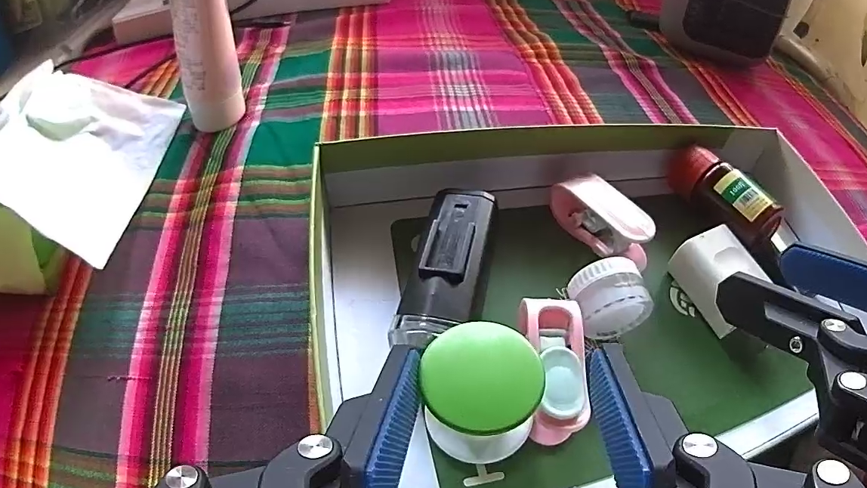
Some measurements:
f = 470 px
Shifting the white tube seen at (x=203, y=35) which way, left or right in the camera view, would widen the horizontal gap between it and the pink clip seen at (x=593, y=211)?
[1] left
[2] right
Answer:
[1]
If the pink clip were pushed directly away from the white tube, would it move to the right or left in the image?
[1] right
[2] left
Answer:
[1]
Scanning this photo from top to bottom, which do you reach first, the white tube or the pink clip?
[1] the white tube
[2] the pink clip
Answer:
[1]
